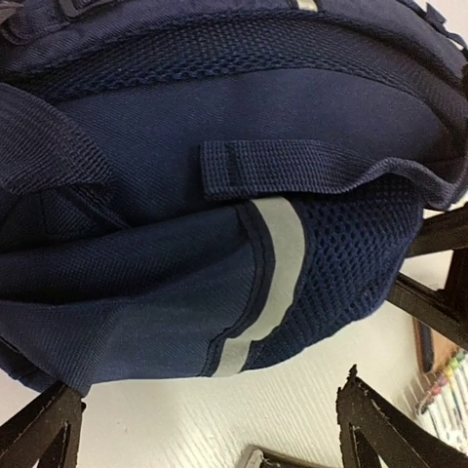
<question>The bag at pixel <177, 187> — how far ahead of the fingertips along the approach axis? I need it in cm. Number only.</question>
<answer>3.3</answer>
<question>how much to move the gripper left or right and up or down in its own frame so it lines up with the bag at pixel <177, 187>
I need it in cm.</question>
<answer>left 1.1 and up 5.5</answer>
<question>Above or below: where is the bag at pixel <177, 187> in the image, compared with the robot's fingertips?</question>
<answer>above</answer>
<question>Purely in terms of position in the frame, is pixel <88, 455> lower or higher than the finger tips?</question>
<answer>lower</answer>
